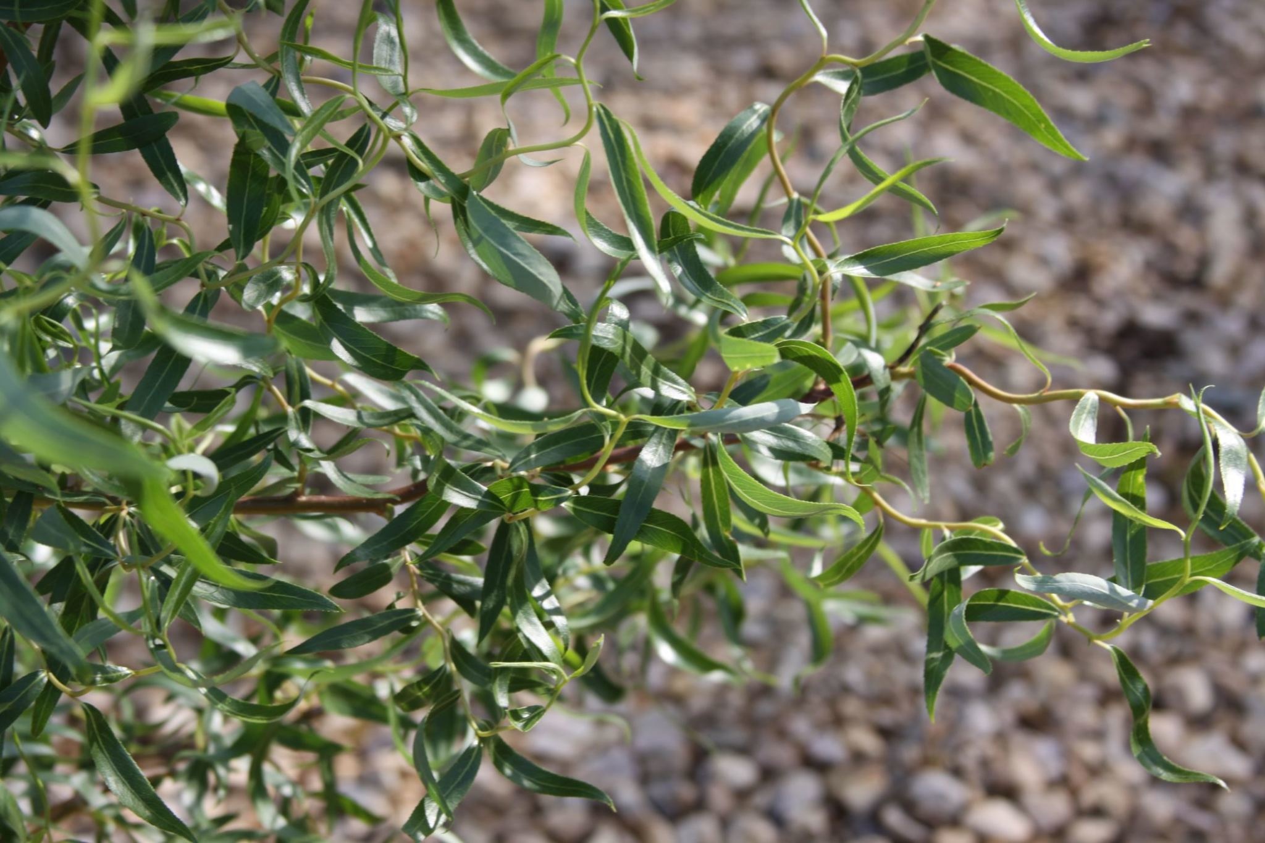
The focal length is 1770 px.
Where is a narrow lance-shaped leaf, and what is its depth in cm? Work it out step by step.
Position in the image: (633, 196)
Edge pixels: (602, 105), (666, 300)
Span in the image = sqrt((666 - 602)**2 + (300 - 105)**2) = 205 px
Physical span ~ 6.7 cm
Depth = focal length * physical span / span in the image = 1770 * 6.7 / 205 = 57.8 cm
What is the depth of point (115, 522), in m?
0.653
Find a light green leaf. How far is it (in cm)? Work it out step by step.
Position in the image: (773, 497)
Edge pixels: (721, 473), (863, 524)
Span in the image = sqrt((863 - 721)**2 + (524 - 473)**2) = 151 px
Physical span ~ 5.4 cm
Depth = focal length * physical span / span in the image = 1770 * 5.4 / 151 = 63.3 cm
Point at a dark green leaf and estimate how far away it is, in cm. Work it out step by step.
Position in the image: (994, 94)
Edge pixels: (923, 42), (1086, 158)
Span in the image = sqrt((1086 - 923)**2 + (158 - 42)**2) = 200 px
Physical span ~ 7.2 cm
Depth = focal length * physical span / span in the image = 1770 * 7.2 / 200 = 63.7 cm
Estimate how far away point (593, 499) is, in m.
0.646
